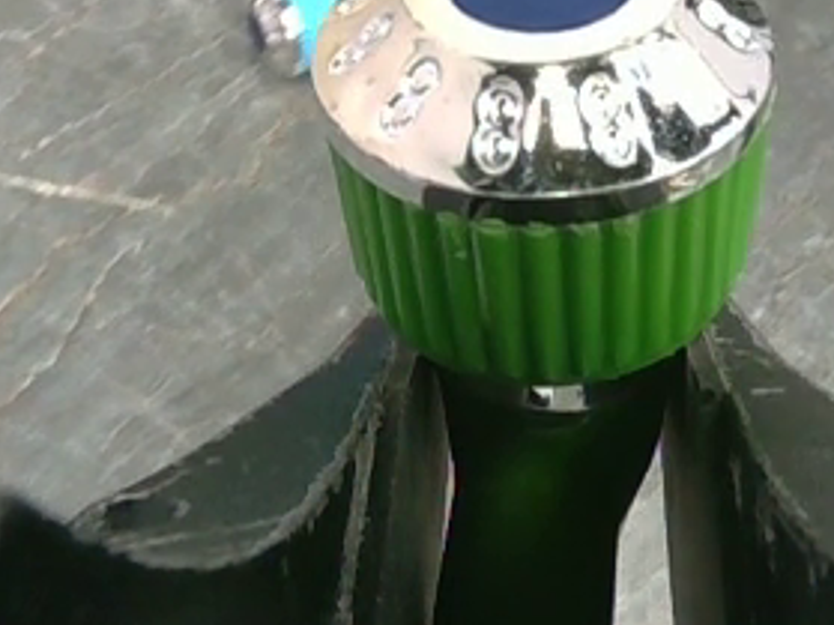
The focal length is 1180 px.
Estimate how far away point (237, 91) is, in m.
0.43
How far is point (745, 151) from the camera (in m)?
0.09
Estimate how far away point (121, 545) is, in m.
0.07
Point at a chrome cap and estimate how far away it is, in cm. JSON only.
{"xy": [545, 64], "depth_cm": 8.7}
